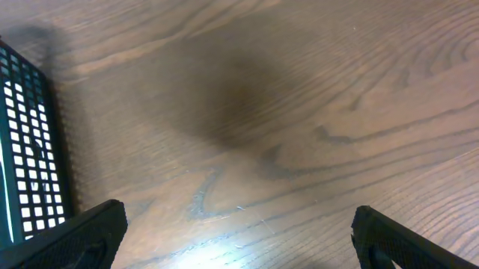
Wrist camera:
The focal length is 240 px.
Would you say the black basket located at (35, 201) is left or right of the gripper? left
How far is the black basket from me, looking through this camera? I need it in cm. 22.5
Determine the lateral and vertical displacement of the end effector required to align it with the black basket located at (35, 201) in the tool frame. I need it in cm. left: 18.9, then down: 8.0
